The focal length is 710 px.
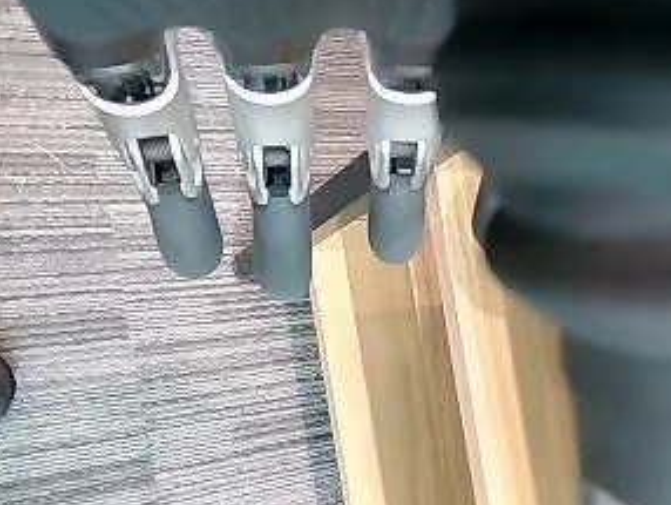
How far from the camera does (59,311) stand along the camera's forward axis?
0.545 m

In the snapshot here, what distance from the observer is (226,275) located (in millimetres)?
619

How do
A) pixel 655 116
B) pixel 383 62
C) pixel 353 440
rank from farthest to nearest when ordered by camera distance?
pixel 353 440
pixel 383 62
pixel 655 116

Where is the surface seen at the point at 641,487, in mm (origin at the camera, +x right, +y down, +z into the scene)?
(27, 21, 62)

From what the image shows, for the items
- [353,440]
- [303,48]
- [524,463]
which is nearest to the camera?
[303,48]

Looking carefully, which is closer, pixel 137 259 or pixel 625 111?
pixel 625 111

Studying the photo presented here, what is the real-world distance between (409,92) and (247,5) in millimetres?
54

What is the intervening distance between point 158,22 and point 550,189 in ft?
0.163

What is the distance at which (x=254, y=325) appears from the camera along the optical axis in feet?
2.035

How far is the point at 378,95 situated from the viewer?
0.136 m

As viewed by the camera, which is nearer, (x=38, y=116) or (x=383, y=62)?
(x=383, y=62)

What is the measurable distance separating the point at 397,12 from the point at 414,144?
0.073 m

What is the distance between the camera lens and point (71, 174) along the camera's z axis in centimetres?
57.4

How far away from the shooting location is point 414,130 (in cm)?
14.5

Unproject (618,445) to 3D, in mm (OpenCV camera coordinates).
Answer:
(25, 17, 62)

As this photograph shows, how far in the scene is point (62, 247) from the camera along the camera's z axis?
55.7 centimetres

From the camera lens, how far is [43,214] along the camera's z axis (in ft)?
1.824

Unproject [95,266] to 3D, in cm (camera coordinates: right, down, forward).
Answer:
(-19.2, 1.2, 56.6)

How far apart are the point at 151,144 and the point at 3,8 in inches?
20.23

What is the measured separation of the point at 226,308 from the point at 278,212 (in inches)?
18.08

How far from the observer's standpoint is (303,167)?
0.157 meters

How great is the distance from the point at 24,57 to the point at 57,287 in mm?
178

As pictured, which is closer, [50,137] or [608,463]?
[608,463]
